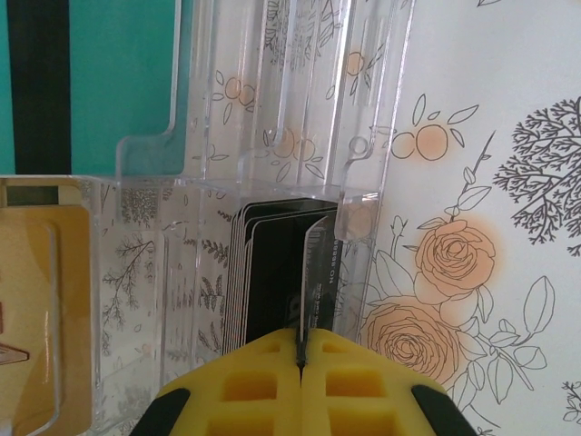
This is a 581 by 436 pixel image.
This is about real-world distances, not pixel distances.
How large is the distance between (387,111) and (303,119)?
0.114 feet

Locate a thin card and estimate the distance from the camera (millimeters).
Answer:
(313, 273), 117 millimeters

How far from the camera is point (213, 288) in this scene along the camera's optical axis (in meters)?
0.184

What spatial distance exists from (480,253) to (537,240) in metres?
0.018

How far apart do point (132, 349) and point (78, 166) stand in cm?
16.8

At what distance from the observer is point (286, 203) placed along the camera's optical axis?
0.112 m

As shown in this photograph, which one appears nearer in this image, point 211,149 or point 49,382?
point 49,382

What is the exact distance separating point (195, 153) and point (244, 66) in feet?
0.161

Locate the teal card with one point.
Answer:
(101, 74)

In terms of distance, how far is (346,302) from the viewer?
15.0cm

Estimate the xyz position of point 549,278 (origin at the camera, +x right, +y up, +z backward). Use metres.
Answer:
(0.085, -0.020, -0.116)

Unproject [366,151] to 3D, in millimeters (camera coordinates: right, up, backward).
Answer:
(28, 26, -138)

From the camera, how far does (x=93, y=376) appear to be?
0.410ft

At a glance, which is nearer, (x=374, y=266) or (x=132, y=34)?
(x=132, y=34)

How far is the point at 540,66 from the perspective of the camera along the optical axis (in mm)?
110

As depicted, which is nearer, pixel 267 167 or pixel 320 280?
pixel 320 280

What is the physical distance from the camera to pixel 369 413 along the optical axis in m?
0.057

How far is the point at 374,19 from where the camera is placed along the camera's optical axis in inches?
5.13

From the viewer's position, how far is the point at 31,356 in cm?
11.1
